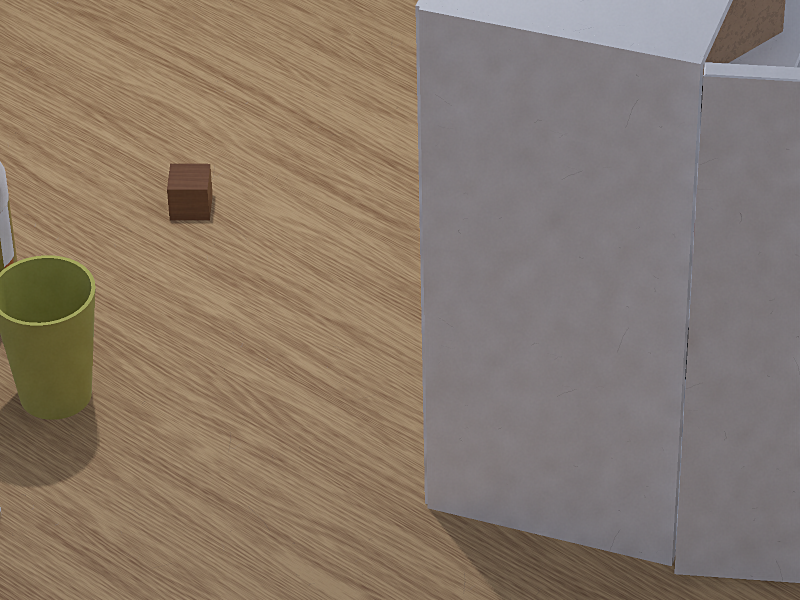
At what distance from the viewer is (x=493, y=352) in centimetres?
215.9

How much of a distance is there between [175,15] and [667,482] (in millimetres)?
780

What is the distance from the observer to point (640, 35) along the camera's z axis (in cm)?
195.9

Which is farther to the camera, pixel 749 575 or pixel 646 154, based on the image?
pixel 749 575

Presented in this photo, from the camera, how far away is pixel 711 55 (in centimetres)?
228.0

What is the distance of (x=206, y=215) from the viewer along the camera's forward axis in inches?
99.68

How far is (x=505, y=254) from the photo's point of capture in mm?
2096

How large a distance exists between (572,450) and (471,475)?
9.0cm

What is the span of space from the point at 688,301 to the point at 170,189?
0.588 m

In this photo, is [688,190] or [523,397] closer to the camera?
[688,190]

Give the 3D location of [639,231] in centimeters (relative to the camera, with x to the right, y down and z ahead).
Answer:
(15.7, -4.5, 204.2)

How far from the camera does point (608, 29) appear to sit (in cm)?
196.5

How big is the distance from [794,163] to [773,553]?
357 millimetres

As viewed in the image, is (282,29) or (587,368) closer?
(587,368)

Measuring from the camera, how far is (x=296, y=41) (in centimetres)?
271.4

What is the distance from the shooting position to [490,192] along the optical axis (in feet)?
6.771

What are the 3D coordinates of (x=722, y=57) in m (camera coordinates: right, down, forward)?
(0.238, -0.179, 2.291)
